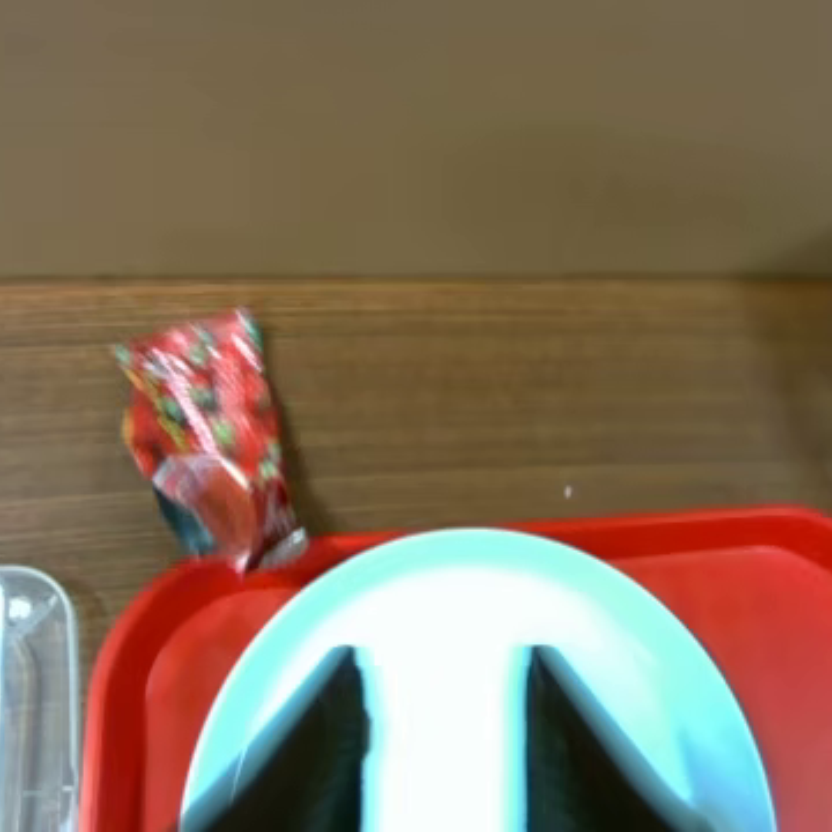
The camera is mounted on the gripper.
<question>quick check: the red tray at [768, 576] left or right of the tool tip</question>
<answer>right</answer>
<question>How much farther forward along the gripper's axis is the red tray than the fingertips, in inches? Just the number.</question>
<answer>6.7</answer>
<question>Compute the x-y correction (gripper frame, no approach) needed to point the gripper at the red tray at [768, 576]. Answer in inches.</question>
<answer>5.1 right / 4.6 down</answer>
